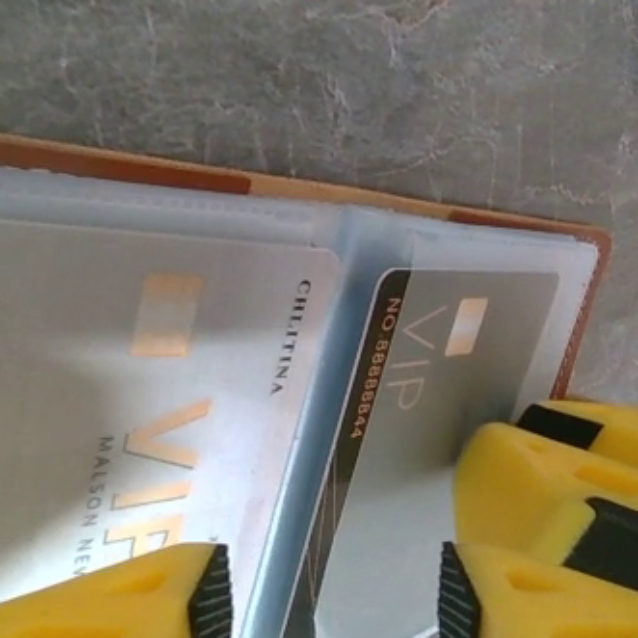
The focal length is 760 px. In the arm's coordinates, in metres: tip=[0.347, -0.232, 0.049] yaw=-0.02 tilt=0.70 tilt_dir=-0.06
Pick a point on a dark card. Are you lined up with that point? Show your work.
Dark card: at (440, 392)
Going straight down, the gripper lands at: (220, 471)
Offset right in the picture ≈ 0.045 m
Offset up in the picture ≈ -0.005 m, after correcting for the viewing angle (in raw pixels, the point is above the landing spot)
Picture right, in the arm's axes = (cos(yaw), sin(yaw)) = (cos(-0.02), sin(-0.02)) = (1.000, -0.020)
Picture up, in the arm's axes = (-sin(yaw), cos(yaw)) = (0.020, 1.000)
Move = offset right × picture right + offset up × picture up = 0.045 × (1.000, -0.020) + (-0.005) × (0.020, 1.000) = (0.045, -0.006) m
Goal = tip + move = (0.347, -0.232) + (0.045, -0.006) = (0.392, -0.238) m
Length of the move = √(0.045² + (-0.006)²) = 0.045 m
Lined up (within 0.02 m)? 0.045 ≥ 0.02, so no
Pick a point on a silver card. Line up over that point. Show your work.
Silver card: at (83, 411)
Going straight down, the gripper lands at: (220, 471)
Offset right in the picture ≈ -0.017 m
Offset up in the picture ≈ 0.019 m
Picture right, in the arm's axes = (cos(yaw), sin(yaw)) = (cos(-0.02), sin(-0.02)) = (1.000, -0.020)
Picture up, in the arm's axes = (-sin(yaw), cos(yaw)) = (0.020, 1.000)
Move = offset right × picture right + offset up × picture up = -0.017 × (1.000, -0.020) + 0.019 × (0.020, 1.000) = (-0.017, 0.019) m
Goal = tip + move = (0.347, -0.232) + (-0.017, 0.019) = (0.330, -0.213) m
Length of the move = √((-0.017)² + 0.019²) = 0.025 m
Already lined up (within 0.02 m)? 0.025 ≥ 0.02, so no
